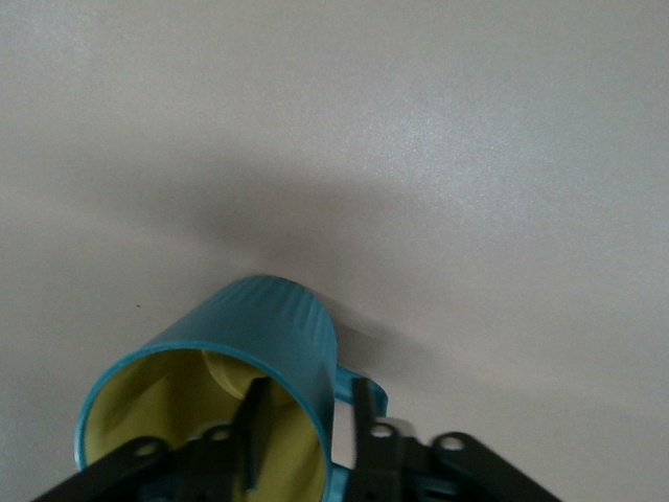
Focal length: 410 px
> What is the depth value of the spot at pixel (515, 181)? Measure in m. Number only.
0.192
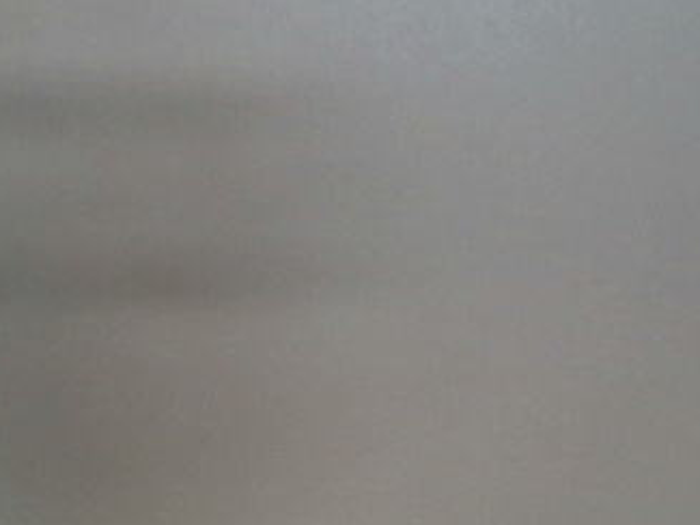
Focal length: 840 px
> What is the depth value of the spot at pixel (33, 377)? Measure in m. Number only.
0.548
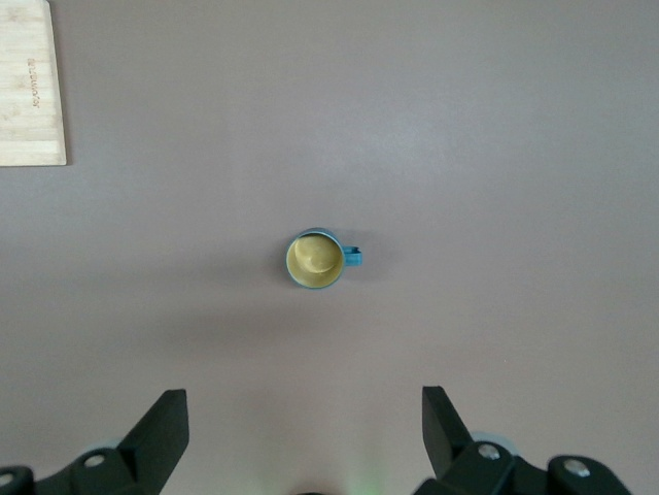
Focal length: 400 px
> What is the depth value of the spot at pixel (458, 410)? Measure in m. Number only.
0.672
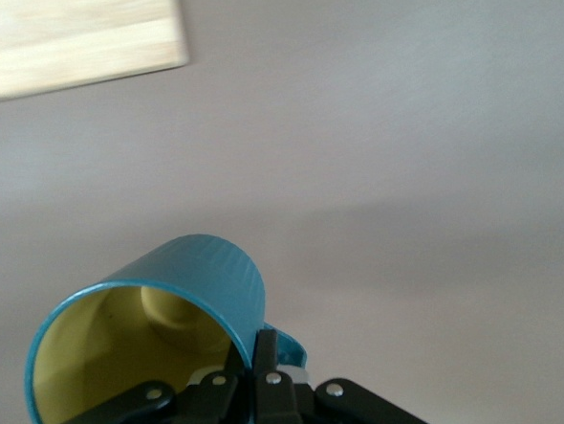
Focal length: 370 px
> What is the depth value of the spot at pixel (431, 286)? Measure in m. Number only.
0.344
